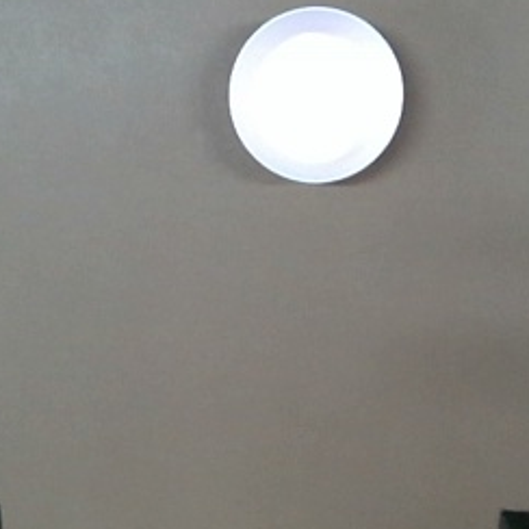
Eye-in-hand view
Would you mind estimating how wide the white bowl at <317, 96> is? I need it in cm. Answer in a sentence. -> The true width of the white bowl at <317, 96> is 12.4 cm.
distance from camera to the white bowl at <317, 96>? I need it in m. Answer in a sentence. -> The white bowl at <317, 96> is at a depth of 0.618 m.
